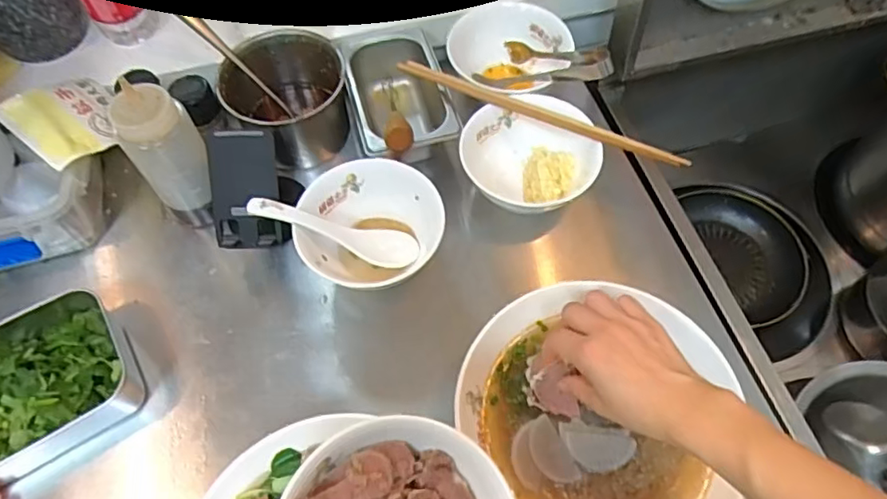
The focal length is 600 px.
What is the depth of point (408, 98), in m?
0.678
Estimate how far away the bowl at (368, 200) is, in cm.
60.8
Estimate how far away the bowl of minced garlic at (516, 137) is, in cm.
64.8
